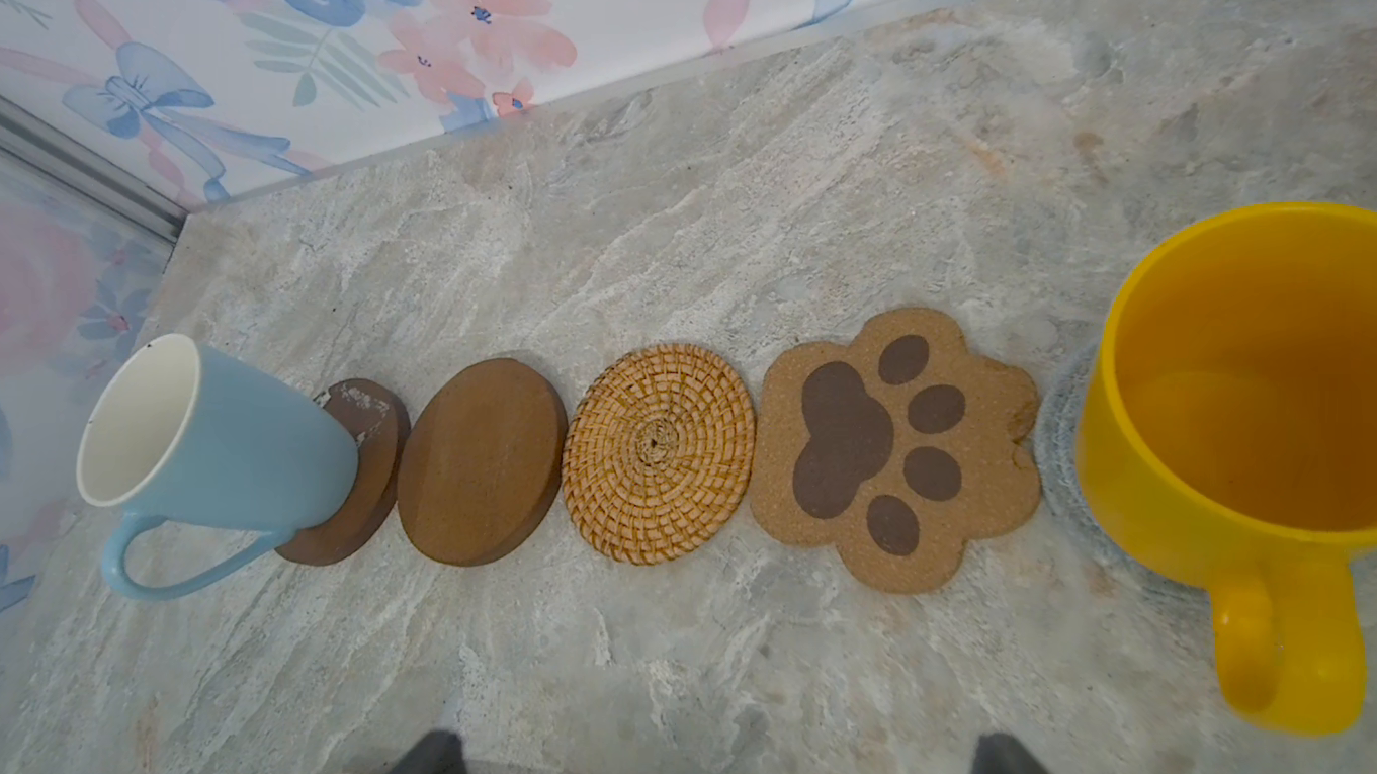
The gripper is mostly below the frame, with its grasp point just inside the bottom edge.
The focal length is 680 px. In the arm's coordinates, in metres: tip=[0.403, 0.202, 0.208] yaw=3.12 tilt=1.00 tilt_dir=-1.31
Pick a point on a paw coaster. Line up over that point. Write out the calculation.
Paw coaster: at (892, 460)
Spot straight below the gripper: (912, 759)
Offset right in the image ≈ 0.008 m, ignoring height (the point only appears left of the landing spot because of the viewpoint)
Offset up in the image ≈ 0.106 m
Image right, in the arm's axes = (cos(yaw), sin(yaw)) = (cos(3.12), sin(3.12)) = (-1.000, 0.022)
Image up, in the arm's axes = (-sin(yaw), cos(yaw)) = (-0.022, -1.000)
Move = offset right × image right + offset up × image up = 0.008 × (-1.000, 0.022) + 0.106 × (-0.022, -1.000) = (-0.010, -0.106) m
Target = tip + move = (0.403, 0.202) + (-0.010, -0.106) = (0.393, 0.096) m
Distance to move = √((-0.010)² + (-0.106)²) = 0.106 m
Lined up to begin with (within 0.02 m)? 0.106 ≥ 0.02, so no
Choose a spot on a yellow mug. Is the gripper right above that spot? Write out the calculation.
Yellow mug: at (1310, 401)
Spot straight below the gripper: (912, 759)
Offset right in the image ≈ 0.147 m
Offset up in the image ≈ 0.098 m
Image right, in the arm's axes = (cos(yaw), sin(yaw)) = (cos(3.12), sin(3.12)) = (-1.000, 0.022)
Image up, in the arm's axes = (-sin(yaw), cos(yaw)) = (-0.022, -1.000)
Move = offset right × image right + offset up × image up = 0.147 × (-1.000, 0.022) + 0.098 × (-0.022, -1.000) = (-0.149, -0.095) m
Target = tip + move = (0.403, 0.202) + (-0.149, -0.095) = (0.254, 0.107) m
Distance to move = √((-0.149)² + (-0.095)²) = 0.177 m
Lined up (within 0.02 m)? 0.177 ≥ 0.02, so no
